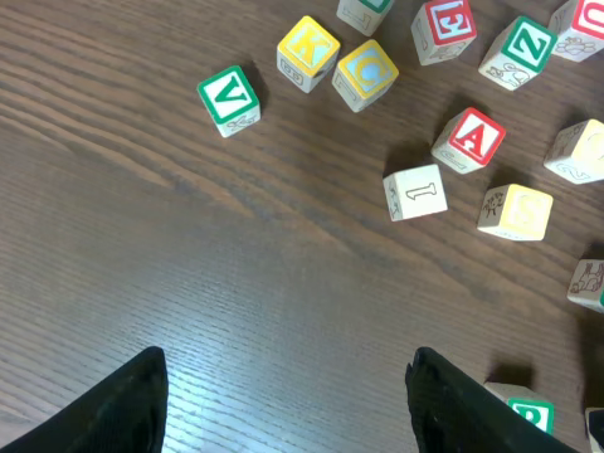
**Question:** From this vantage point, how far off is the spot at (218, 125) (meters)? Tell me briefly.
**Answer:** About 0.257 m from the camera.

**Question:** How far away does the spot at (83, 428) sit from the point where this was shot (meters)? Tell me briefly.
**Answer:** 0.059 m, roughly.

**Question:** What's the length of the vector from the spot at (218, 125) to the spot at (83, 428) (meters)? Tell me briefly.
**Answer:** Approximately 0.220 m.

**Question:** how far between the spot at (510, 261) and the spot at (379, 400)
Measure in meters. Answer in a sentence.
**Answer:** That's roughly 0.134 m.

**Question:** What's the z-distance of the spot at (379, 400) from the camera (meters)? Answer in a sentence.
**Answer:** The spot at (379, 400) sits about 0.283 m away.

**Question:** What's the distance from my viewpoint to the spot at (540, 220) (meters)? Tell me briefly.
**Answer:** 0.264 m, roughly.

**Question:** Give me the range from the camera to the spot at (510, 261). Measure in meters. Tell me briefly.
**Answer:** Roughly 0.293 m.

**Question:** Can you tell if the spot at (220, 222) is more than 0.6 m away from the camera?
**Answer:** No.

